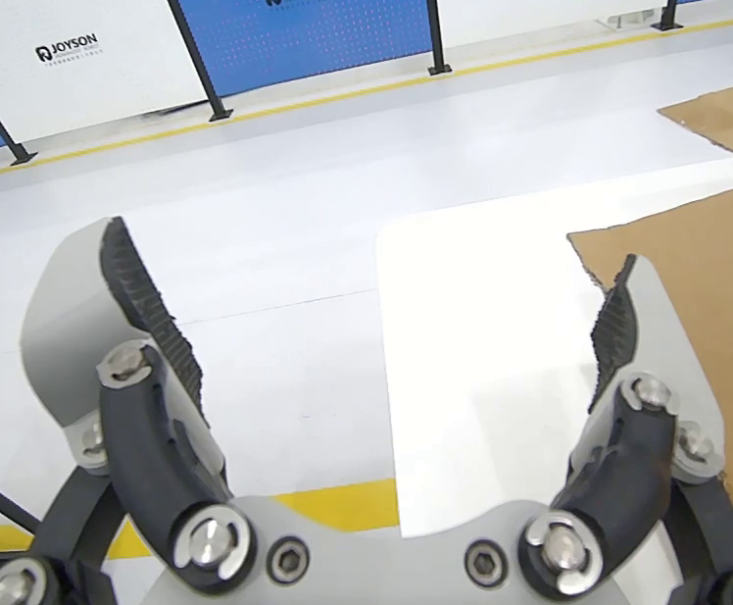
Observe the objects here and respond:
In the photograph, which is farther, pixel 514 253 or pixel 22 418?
pixel 22 418

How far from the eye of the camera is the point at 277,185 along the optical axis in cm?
204.9

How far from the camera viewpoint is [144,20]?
2.462 m

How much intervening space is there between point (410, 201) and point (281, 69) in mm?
1520

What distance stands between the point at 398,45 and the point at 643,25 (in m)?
1.617

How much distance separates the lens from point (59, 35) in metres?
2.500

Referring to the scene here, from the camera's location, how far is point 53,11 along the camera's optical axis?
241.1 centimetres

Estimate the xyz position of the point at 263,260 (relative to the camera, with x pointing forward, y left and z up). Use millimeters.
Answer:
(1686, 368, 150)

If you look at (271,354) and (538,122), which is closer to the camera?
(271,354)

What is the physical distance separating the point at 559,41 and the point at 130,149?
8.988ft

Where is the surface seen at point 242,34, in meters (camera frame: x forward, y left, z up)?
(2.541, 0.724, 1.539)

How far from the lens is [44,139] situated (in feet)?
9.911

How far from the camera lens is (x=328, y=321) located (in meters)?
1.416

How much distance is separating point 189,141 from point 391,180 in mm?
1369

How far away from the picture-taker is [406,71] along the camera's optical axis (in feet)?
9.261

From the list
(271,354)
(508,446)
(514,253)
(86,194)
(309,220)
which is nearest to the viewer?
(508,446)

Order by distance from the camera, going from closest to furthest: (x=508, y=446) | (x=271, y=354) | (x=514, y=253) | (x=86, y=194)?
(x=508, y=446) → (x=514, y=253) → (x=271, y=354) → (x=86, y=194)

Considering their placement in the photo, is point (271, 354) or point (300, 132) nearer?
point (271, 354)

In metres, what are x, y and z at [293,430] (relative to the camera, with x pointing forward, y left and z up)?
(1.191, 0.176, -0.307)

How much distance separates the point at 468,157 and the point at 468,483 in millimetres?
1803

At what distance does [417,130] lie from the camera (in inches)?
86.21

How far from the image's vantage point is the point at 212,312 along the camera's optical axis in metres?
1.537

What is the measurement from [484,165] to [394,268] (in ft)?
5.039
